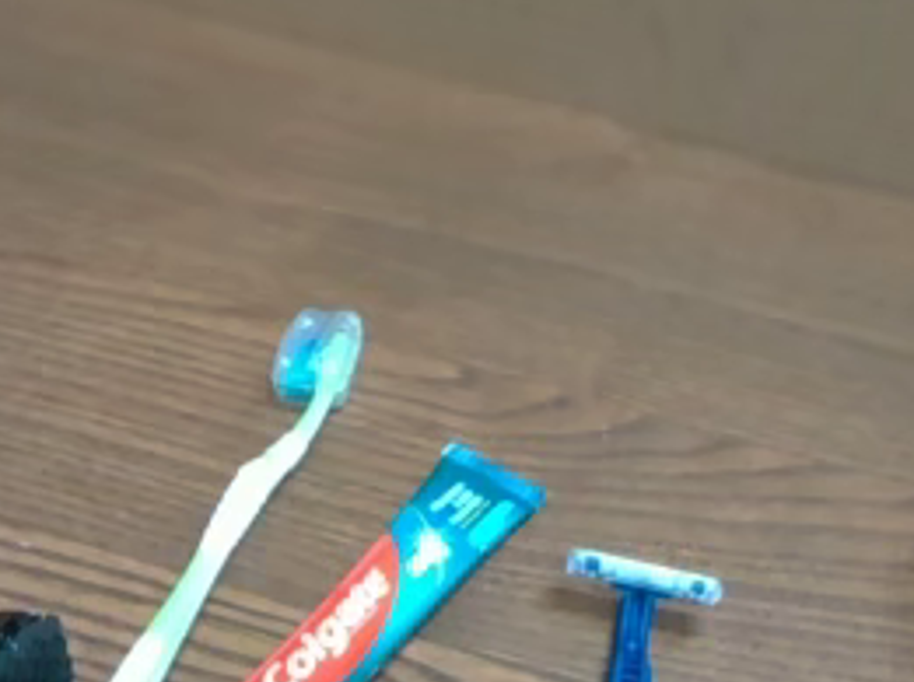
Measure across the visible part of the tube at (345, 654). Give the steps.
True size: about 2.0 cm
Edge pixels: (307, 619), (369, 676)
Size in the image = sqrt((369 - 307)^2 + (676 - 619)^2) = 84 px
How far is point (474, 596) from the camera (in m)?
0.320
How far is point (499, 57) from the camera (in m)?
0.615
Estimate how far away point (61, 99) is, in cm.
51.6
